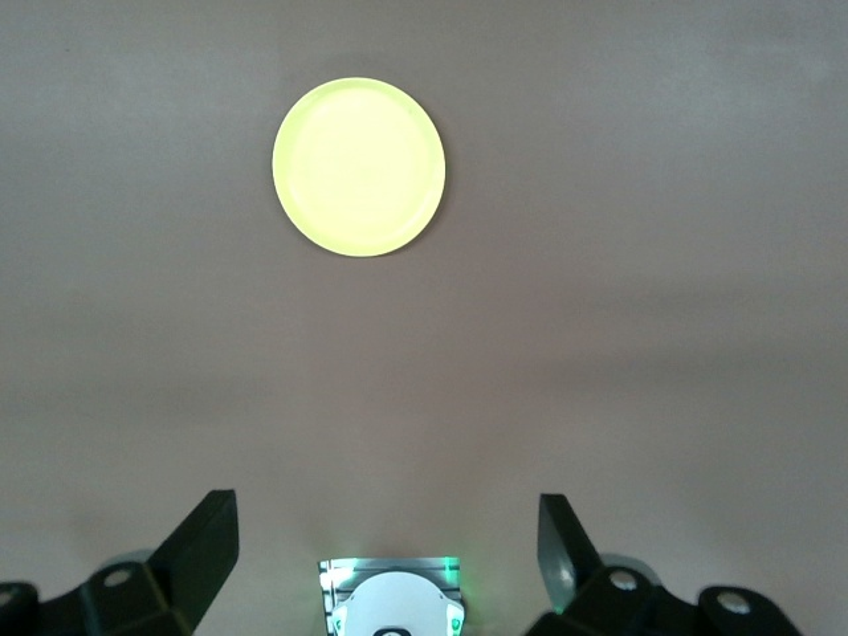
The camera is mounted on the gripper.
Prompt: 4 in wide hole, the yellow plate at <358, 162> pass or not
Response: no

